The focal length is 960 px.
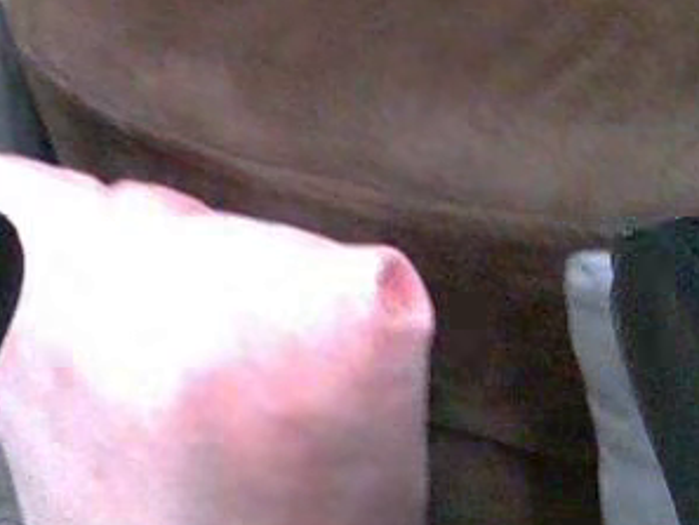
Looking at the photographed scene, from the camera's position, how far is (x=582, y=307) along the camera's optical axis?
0.31 meters

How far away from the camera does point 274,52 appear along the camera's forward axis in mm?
440

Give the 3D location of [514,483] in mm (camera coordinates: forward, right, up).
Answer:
(506, 81, -110)

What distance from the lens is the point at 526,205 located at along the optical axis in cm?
37.5

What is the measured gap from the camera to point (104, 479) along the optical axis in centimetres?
41.3

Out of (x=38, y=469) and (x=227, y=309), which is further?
(x=38, y=469)

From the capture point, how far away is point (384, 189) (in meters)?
0.40

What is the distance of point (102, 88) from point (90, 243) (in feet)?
0.41

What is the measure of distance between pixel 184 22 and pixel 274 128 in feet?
0.30

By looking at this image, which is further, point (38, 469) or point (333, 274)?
point (38, 469)

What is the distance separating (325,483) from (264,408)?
3.6cm

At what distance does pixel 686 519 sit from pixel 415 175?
0.30 metres

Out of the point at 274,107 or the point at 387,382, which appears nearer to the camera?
the point at 387,382

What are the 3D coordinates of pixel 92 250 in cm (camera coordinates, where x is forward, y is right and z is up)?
(40.3, -11.0, 0.5)

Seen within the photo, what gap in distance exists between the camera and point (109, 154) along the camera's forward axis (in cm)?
51.2

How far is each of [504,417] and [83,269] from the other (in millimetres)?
207

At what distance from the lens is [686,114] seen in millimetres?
368

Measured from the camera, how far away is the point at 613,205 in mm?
364

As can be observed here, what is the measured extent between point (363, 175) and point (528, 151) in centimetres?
6.7

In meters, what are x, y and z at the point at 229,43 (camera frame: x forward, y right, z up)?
(0.453, -0.058, 0.106)

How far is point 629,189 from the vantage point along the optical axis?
36.2 centimetres
